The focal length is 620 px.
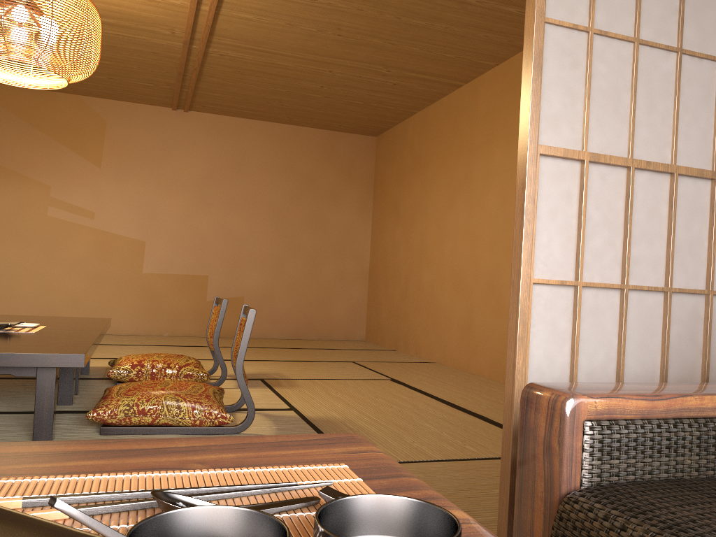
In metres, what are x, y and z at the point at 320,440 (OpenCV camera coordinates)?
(-0.04, 0.17, 0.67)

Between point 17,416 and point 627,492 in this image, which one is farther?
point 17,416

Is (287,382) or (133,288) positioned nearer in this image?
(287,382)

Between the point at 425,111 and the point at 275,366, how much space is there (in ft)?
10.1

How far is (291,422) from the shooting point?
296cm

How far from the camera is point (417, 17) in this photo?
13.7ft

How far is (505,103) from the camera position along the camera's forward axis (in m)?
4.84

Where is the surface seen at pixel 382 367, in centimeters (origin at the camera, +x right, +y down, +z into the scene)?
(21, 72, 518)

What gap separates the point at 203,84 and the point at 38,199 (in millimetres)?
2139

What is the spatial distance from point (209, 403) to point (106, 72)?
4.24 m

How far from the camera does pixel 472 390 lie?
4223 mm

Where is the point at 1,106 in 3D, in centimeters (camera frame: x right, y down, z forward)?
(-361, -176, 626)

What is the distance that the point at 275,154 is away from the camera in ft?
23.6

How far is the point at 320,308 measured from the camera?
7.37m

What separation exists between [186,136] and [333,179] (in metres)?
1.75

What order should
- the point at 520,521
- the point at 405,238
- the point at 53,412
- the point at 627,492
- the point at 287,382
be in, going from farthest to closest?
the point at 405,238 → the point at 287,382 → the point at 53,412 → the point at 520,521 → the point at 627,492

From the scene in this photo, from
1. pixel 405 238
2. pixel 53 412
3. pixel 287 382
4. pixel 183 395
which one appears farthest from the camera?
pixel 405 238

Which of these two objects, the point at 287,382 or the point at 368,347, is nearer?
the point at 287,382

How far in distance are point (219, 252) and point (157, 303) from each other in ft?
2.87

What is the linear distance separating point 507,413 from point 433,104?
202 inches

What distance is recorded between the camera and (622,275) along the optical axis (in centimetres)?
148

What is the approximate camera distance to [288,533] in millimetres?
326

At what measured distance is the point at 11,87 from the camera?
248 inches
